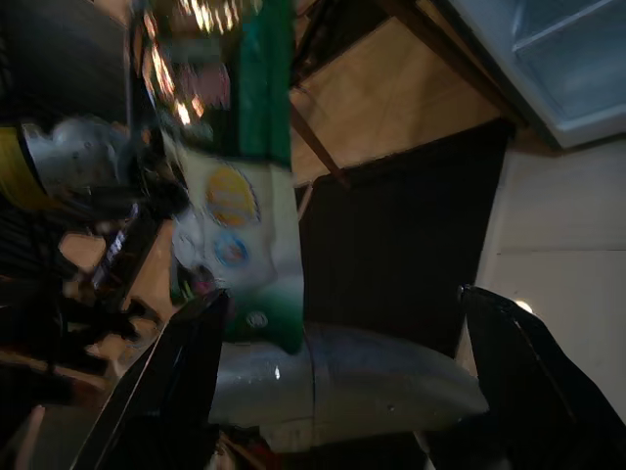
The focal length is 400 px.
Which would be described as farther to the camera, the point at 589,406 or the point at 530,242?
the point at 530,242

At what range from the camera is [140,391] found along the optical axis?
71mm

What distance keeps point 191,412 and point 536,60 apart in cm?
83.1

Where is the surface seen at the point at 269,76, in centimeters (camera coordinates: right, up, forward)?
(-1.3, 4.9, 12.9)

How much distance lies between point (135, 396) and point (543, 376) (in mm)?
76

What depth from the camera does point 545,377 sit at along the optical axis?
2.95 inches

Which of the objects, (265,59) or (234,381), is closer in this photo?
(265,59)

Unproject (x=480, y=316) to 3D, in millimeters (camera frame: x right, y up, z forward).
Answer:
(43, -23, 100)

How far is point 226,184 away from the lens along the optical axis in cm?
14.9

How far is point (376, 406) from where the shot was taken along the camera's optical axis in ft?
1.144

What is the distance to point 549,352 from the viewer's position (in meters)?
0.078

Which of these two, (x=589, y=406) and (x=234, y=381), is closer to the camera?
(x=589, y=406)

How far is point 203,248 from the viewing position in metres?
0.167

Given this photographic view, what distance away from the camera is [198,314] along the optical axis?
0.091 m

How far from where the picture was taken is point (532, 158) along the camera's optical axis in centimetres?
93.8

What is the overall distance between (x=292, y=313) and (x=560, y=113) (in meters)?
0.857
